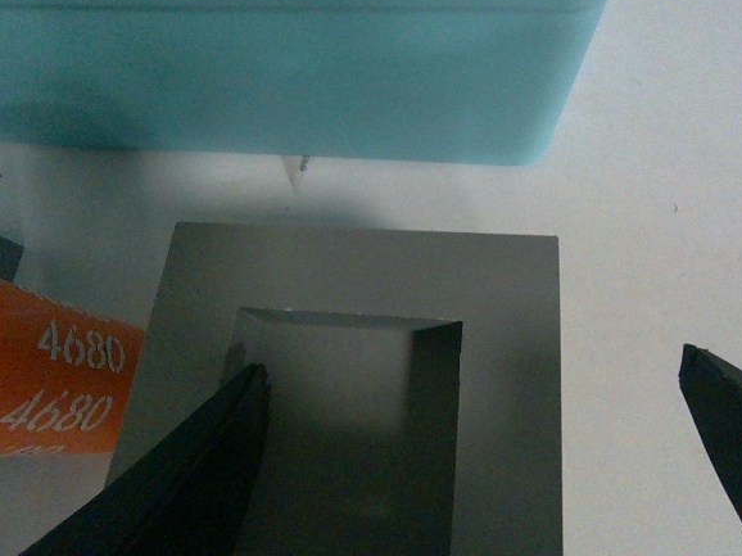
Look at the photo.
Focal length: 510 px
To center the matte gray cube near (503, 297) on the tool axis, the gripper moves 11 mm right and 9 mm up.
The forward distance from the fingertips along the approach axis to the matte gray cube near (503, 297) is 12 mm.
